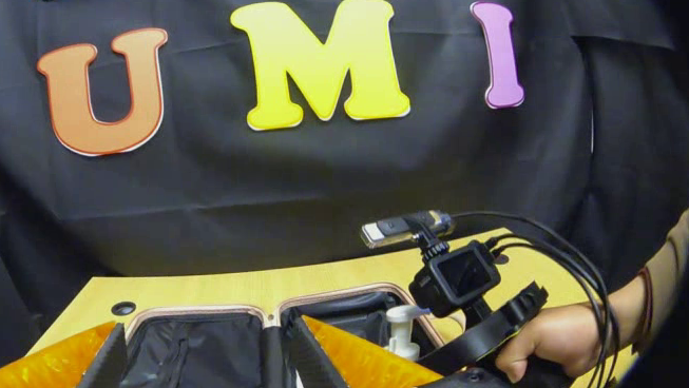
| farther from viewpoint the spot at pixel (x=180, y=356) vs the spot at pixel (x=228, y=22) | the spot at pixel (x=228, y=22) |
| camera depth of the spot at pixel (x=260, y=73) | 55.8 cm |
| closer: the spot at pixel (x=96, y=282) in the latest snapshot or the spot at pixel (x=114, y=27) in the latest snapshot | the spot at pixel (x=114, y=27) in the latest snapshot |
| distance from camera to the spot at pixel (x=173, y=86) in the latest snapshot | 52.3 cm |
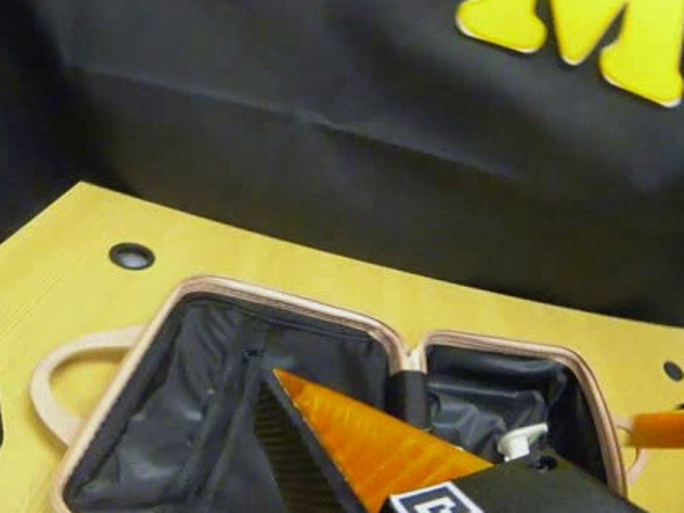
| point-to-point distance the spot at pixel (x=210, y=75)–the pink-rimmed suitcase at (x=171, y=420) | 42.0 cm |
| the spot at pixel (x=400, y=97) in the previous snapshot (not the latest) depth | 63.5 cm |
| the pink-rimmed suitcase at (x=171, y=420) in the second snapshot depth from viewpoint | 31.2 cm |
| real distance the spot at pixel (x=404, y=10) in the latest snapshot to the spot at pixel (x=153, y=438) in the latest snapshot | 50.9 cm |
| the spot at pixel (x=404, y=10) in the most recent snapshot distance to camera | 50.2 cm |
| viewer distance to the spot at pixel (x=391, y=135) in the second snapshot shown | 57.6 cm |
